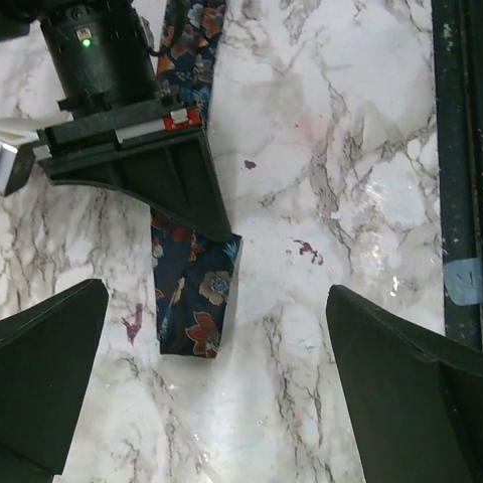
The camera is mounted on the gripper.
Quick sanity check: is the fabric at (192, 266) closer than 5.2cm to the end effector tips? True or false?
false
